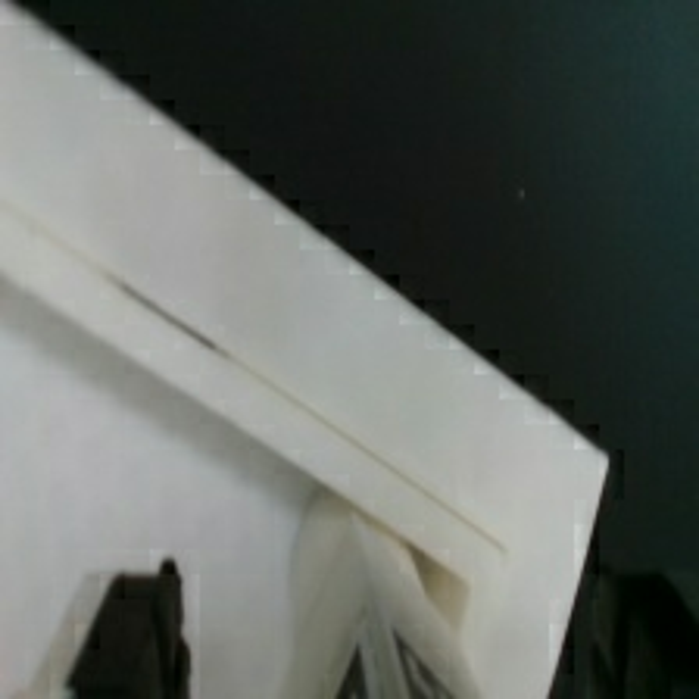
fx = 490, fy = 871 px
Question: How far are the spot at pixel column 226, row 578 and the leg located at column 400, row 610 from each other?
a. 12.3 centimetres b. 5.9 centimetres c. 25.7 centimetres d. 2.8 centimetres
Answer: b

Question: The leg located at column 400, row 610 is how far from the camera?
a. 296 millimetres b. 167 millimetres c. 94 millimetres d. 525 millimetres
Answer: c

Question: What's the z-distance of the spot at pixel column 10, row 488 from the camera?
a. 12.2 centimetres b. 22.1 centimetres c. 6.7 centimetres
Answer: a

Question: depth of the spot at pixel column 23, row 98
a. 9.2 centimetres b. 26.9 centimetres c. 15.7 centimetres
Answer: a

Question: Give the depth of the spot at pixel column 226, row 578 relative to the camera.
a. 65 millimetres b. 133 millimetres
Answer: b

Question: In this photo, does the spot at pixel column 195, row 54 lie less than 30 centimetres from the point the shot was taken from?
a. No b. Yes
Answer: b

